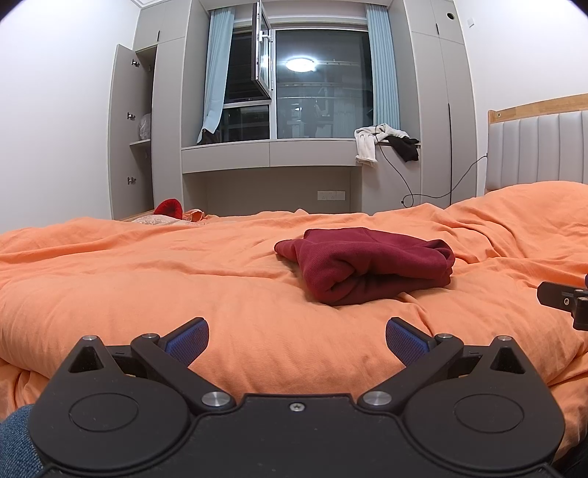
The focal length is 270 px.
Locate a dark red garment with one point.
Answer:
(367,266)

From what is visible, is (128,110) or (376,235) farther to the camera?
(128,110)

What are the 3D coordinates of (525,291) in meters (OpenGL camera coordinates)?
(0.319, -0.055, -0.286)

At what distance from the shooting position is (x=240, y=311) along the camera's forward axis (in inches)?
10.58

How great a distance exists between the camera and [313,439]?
4.9 cm

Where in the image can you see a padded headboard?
(536, 150)

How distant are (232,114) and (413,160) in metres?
1.811

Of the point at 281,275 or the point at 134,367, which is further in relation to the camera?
the point at 281,275

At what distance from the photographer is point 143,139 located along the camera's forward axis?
1.931 meters

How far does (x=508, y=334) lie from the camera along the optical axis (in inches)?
8.42

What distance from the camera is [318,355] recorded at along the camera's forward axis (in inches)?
8.21

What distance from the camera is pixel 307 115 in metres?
2.539

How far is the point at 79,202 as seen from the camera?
55.28 inches

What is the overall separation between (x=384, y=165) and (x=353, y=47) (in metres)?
1.632

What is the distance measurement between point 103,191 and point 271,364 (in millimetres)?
2122

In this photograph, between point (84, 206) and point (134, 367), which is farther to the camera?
point (84, 206)

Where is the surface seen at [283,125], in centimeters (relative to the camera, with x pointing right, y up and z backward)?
(-16.1, 127.0, -255.3)

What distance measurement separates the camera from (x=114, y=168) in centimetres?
172.5

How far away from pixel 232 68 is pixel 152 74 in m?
0.817

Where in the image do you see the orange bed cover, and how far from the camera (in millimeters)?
(146, 276), 337 millimeters
